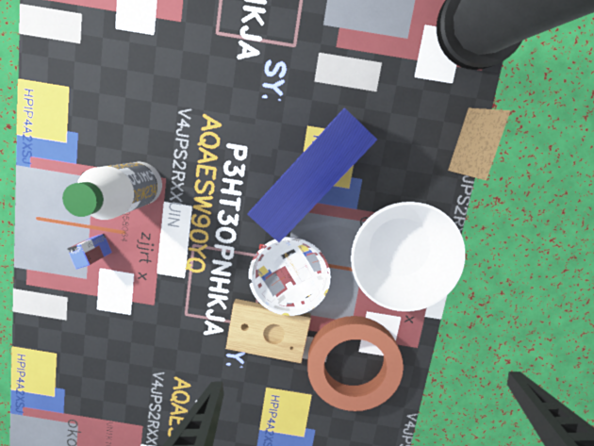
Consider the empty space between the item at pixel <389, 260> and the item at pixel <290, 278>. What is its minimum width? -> about 28 mm
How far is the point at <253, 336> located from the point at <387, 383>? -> about 172 mm
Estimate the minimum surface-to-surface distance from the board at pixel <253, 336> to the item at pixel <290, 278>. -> about 9 mm
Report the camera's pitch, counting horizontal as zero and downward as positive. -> about 78 degrees
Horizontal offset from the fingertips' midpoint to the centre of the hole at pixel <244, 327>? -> about 177 mm
